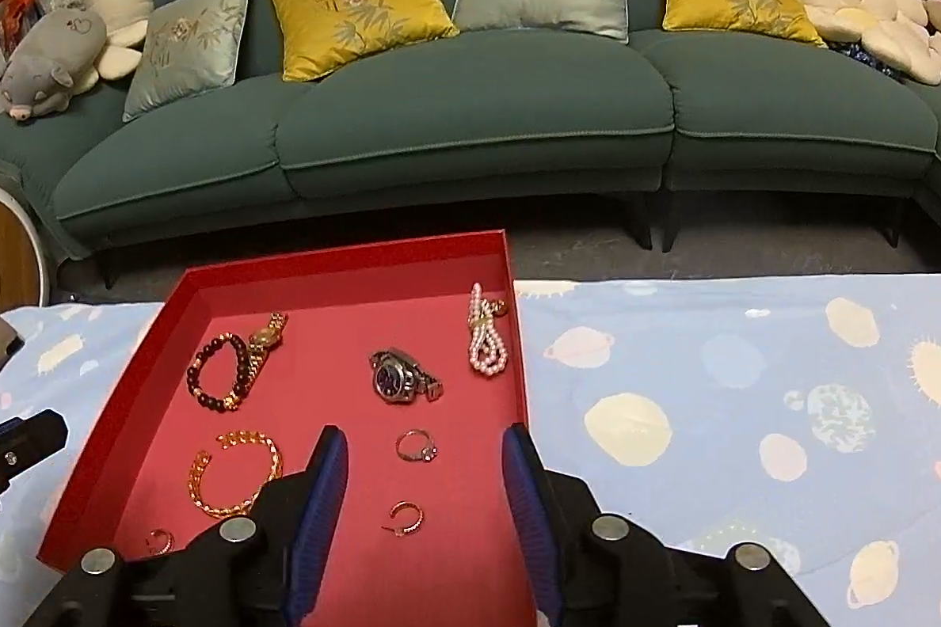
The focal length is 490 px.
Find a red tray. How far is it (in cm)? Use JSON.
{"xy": [127, 385], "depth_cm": 26.5}
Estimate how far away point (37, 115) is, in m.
0.926
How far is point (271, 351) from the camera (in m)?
0.329
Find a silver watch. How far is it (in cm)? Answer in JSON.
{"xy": [399, 381], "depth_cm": 27.1}
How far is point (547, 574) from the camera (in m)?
0.074
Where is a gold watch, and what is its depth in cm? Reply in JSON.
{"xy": [266, 338], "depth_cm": 32.2}
